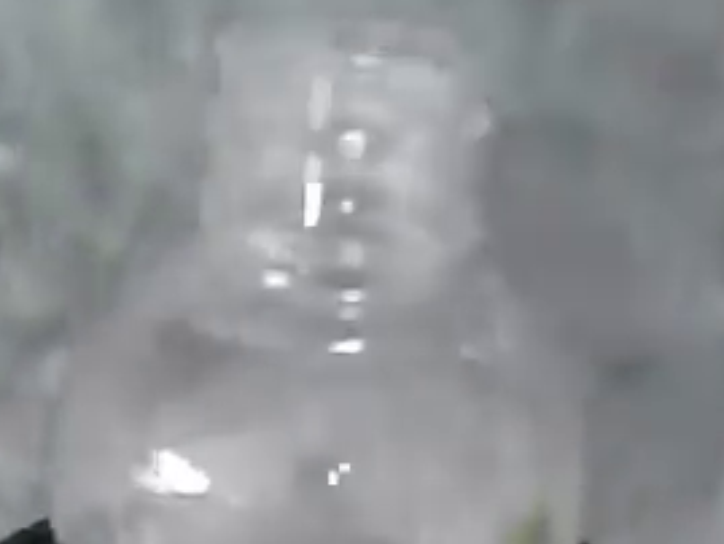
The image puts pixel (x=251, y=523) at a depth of 11.4 centimetres.
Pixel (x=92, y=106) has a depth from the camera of 11.1 centimetres.
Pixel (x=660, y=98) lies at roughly 11.3 centimetres from the camera.
